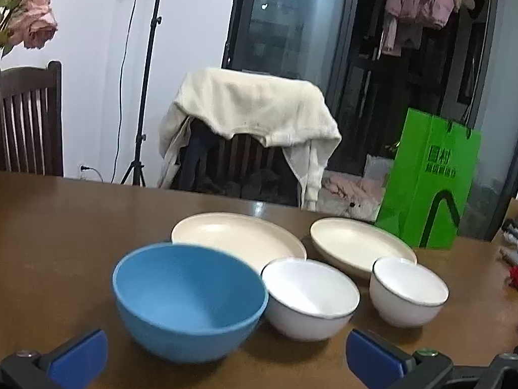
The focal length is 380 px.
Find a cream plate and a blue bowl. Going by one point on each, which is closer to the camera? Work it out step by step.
Cream plate: at (253, 240), depth ≈ 61.8 cm
Blue bowl: at (189, 303), depth ≈ 42.0 cm
Compare the depths: 42.0 < 61.8
Closer: blue bowl
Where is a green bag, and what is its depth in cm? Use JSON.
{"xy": [438, 151], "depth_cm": 65.3}
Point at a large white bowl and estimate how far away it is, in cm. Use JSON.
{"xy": [312, 299], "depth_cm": 45.6}
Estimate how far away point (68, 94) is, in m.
1.287
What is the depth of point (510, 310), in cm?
54.7
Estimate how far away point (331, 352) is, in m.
0.408
